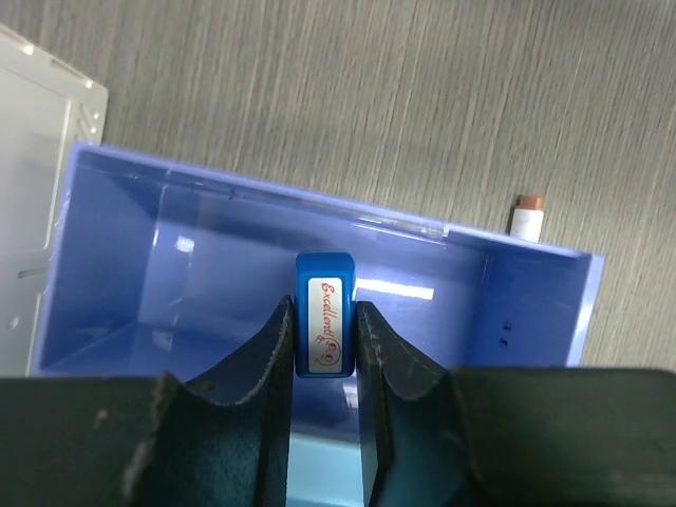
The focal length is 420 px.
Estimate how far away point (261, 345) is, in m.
0.100
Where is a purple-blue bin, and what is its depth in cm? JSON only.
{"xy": [528, 306], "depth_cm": 15.9}
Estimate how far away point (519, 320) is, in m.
0.164
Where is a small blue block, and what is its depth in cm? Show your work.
Position in the image: (323, 277)
Endpoints: (325, 251), (325, 377)
Size in the image = 377 − 251 = 126 px
Physical size ≈ 3.9 cm
Depth = focal length × physical size / size in the image = 420 × 3.9 / 126 = 13.0 cm
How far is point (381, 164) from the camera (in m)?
0.198
